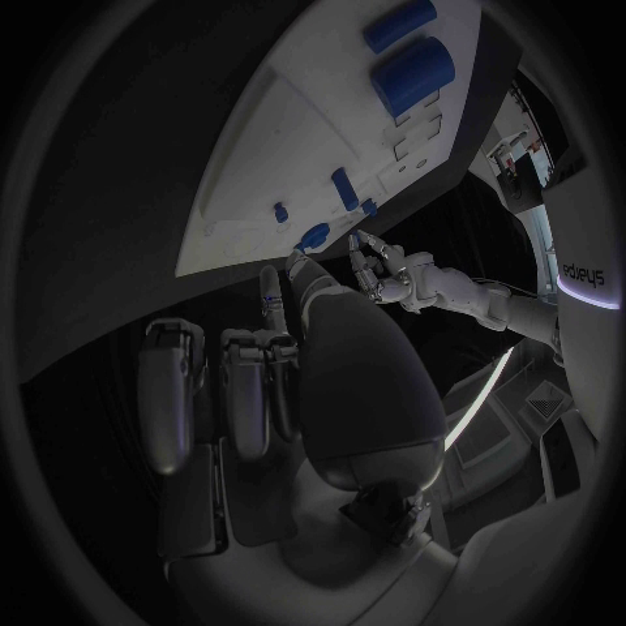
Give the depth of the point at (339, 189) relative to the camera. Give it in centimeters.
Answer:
16.6cm.
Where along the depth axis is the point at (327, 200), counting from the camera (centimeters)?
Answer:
22.9cm.
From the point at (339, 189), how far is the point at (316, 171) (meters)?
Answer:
0.031m.
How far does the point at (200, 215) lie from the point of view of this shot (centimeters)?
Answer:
13.3cm.
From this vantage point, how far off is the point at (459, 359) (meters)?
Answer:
1.013m.
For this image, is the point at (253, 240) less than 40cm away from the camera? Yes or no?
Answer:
Yes.
